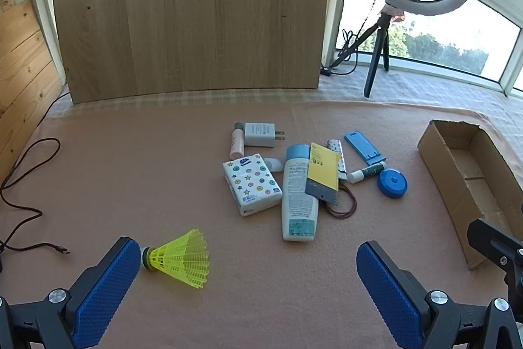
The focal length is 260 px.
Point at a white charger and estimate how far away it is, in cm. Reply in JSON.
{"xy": [260, 134], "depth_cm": 39.3}
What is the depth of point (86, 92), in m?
0.480
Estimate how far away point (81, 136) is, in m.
0.419
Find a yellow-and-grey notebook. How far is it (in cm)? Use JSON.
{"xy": [323, 172], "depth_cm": 34.6}
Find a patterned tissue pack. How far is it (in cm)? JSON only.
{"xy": [250, 183], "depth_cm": 32.3}
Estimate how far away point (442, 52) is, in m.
0.625
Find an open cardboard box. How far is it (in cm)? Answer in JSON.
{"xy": [473, 183], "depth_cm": 35.5}
